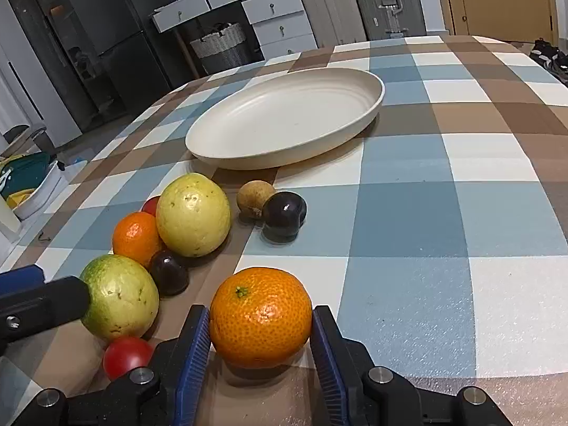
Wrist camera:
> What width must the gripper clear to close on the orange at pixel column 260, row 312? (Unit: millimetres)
38 millimetres.
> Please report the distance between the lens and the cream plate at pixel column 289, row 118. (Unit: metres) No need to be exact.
0.31 metres.
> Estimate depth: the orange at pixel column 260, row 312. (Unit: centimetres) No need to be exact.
11 centimetres.
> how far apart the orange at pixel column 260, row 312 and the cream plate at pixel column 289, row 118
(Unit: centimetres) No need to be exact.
25 centimetres.
